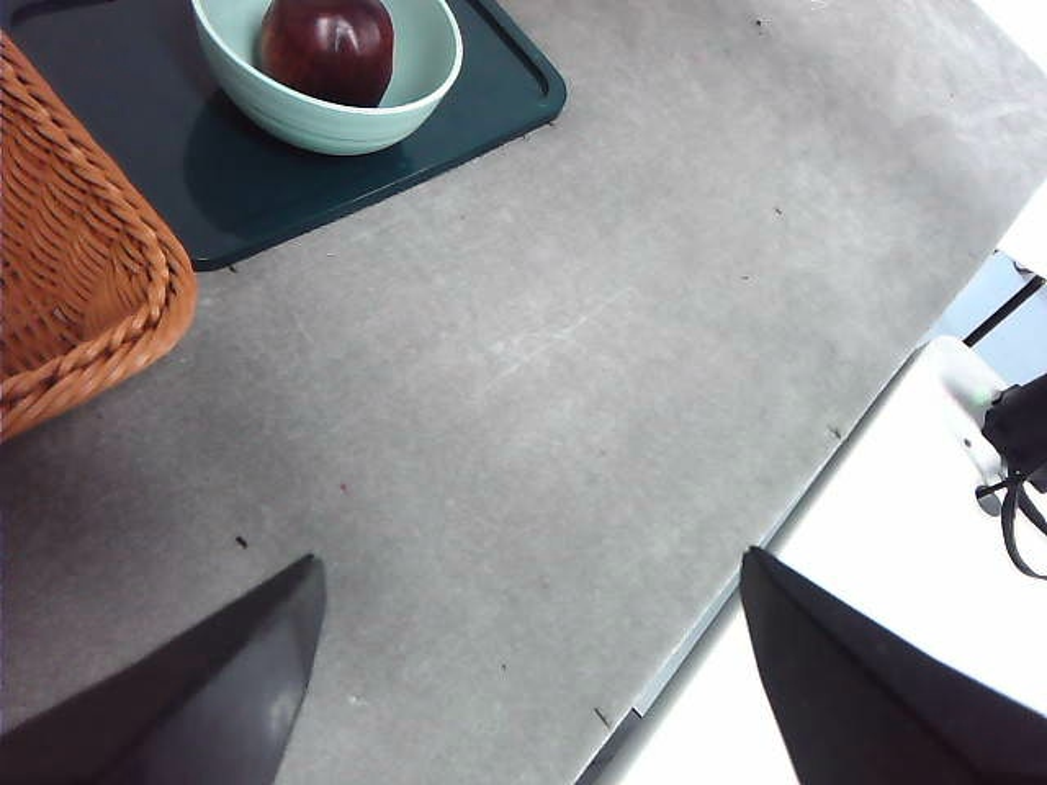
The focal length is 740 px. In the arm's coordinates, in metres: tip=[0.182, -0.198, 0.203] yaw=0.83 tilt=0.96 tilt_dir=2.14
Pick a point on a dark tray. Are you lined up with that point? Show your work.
Dark tray: at (234, 188)
Where the gripper would land, going straight down: (371, 726)
Offset right in the picture ≈ -0.089 m
Offset up in the picture ≈ 0.221 m
Picture right, in the arm's axes = (cos(yaw), sin(yaw)) = (cos(0.83), sin(0.83)) = (0.675, 0.738)
Picture up, in the arm's axes = (-sin(yaw), cos(yaw)) = (-0.738, 0.675)
Move = offset right × picture right + offset up × picture up = -0.089 × (0.675, 0.738) + 0.221 × (-0.738, 0.675) = (-0.223, 0.083) m
New position = tip + move = (0.182, -0.198) + (-0.223, 0.083) = (-0.041, -0.115) m
Length of the move = √((-0.223)² + 0.083²) = 0.238 m
Lined up (within 0.02 m)? 0.238 ≥ 0.02, so no
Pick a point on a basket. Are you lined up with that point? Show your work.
Basket: at (95, 282)
Where the gripper would land, going straight down: (371, 726)
Offset right in the picture ≈ -0.120 m
Offset up in the picture ≈ 0.136 m
Picture right, in the arm's axes = (cos(yaw), sin(yaw)) = (cos(0.83), sin(0.83)) = (0.675, 0.738)
Picture up, in the arm's axes = (-sin(yaw), cos(yaw)) = (-0.738, 0.675)
Move = offset right × picture right + offset up × picture up = -0.120 × (0.675, 0.738) + 0.136 × (-0.738, 0.675) = (-0.181, 0.003) m
New position = tip + move = (0.182, -0.198) + (-0.181, 0.003) = (0.001, -0.195) m
Length of the move = √((-0.181)² + 0.003²) = 0.181 m
Lined up (within 0.02 m)? 0.181 ≥ 0.02, so no
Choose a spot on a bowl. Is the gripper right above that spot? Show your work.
Bowl: at (427, 36)
Where the gripper would land, going straight down: (371, 726)
Offset right in the picture ≈ -0.015 m (measured parallel to the ground, though from here the point appears right of the landing spot)
Offset up in the picture ≈ 0.313 m
Picture right, in the arm's axes = (cos(yaw), sin(yaw)) = (cos(0.83), sin(0.83)) = (0.675, 0.738)
Picture up, in the arm's axes = (-sin(yaw), cos(yaw)) = (-0.738, 0.675)
Move = offset right × picture right + offset up × picture up = -0.015 × (0.675, 0.738) + 0.313 × (-0.738, 0.675) = (-0.241, 0.200) m
New position = tip + move = (0.182, -0.198) + (-0.241, 0.200) = (-0.059, 0.002) m
Length of the move = √((-0.241)² + 0.200²) = 0.313 m
Lined up (within 0.02 m)? 0.313 ≥ 0.02, so no
